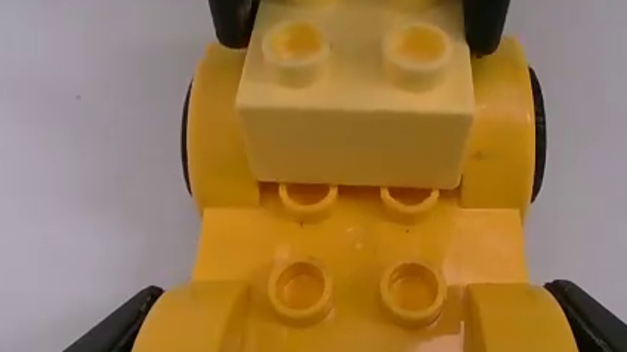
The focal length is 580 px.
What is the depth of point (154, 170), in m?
0.122
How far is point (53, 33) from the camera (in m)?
0.145
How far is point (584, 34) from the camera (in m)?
0.140
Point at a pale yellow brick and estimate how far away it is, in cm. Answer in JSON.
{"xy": [355, 119], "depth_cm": 7.8}
